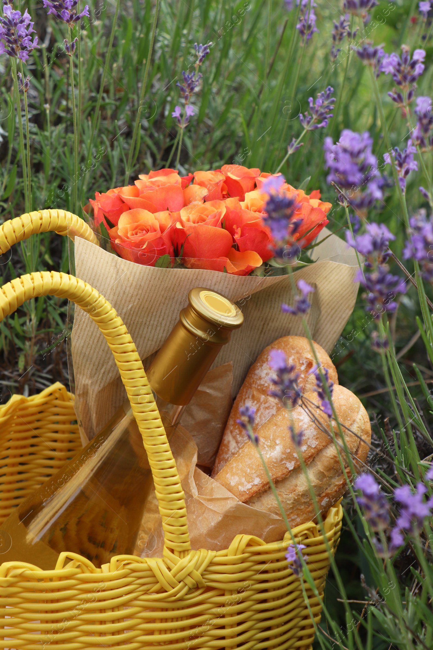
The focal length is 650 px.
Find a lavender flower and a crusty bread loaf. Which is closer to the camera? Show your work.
Lavender flower: at (191, 85), depth ≈ 60.3 cm
Crusty bread loaf: at (289, 463), depth ≈ 51.3 cm
Comparison: 51.3 < 60.3
Closer to the camera: crusty bread loaf
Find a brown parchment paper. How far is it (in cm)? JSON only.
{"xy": [169, 296], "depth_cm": 53.1}
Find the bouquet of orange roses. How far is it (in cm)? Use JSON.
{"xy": [200, 255], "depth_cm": 53.8}
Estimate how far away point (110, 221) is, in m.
0.567
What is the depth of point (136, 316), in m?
0.537
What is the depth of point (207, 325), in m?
0.465
